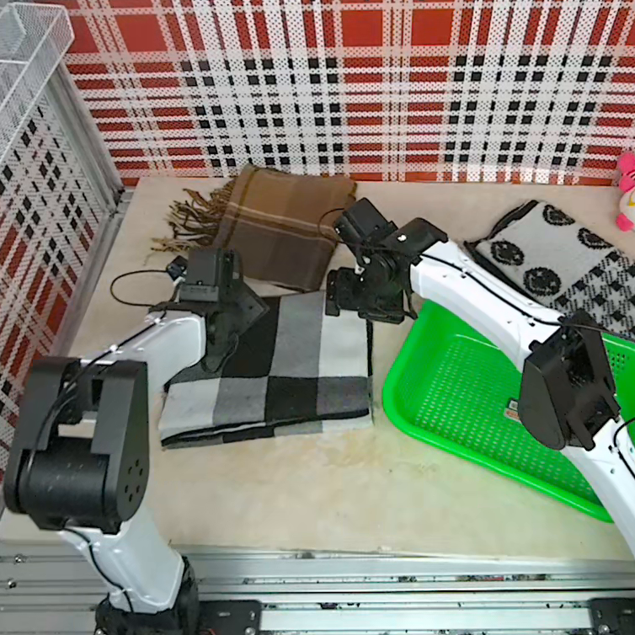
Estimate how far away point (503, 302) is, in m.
0.661
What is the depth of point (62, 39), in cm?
91.7
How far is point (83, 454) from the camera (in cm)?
49.1
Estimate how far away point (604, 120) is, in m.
1.175
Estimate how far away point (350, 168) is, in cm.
127.5
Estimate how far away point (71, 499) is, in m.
0.473
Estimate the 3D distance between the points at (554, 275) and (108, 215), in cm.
88.6
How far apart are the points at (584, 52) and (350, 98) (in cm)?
41.6
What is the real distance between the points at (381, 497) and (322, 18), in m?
0.737
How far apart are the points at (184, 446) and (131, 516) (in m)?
0.406
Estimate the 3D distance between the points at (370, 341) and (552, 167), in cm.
55.2
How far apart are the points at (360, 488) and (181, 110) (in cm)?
74.3
